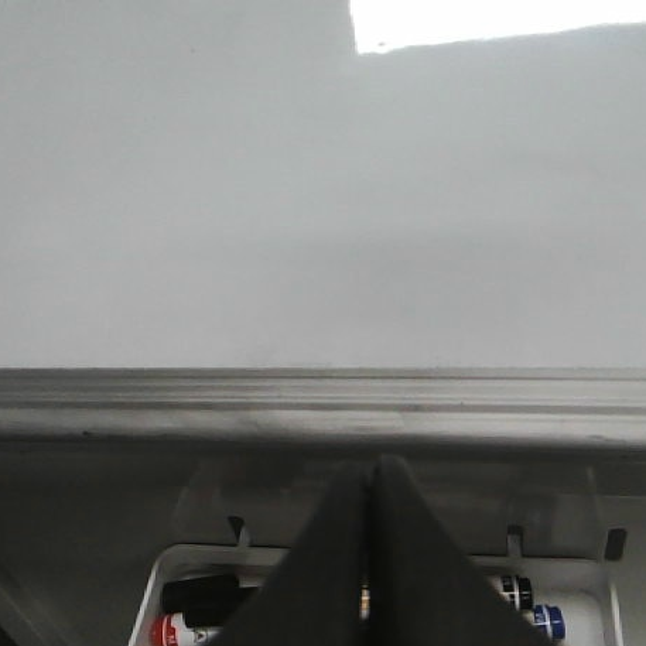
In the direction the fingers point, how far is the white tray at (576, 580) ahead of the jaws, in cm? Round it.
It's 15 cm.
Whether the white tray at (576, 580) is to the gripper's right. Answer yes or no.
yes
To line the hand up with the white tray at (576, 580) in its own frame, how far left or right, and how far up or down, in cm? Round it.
It's 9 cm right and 14 cm down.
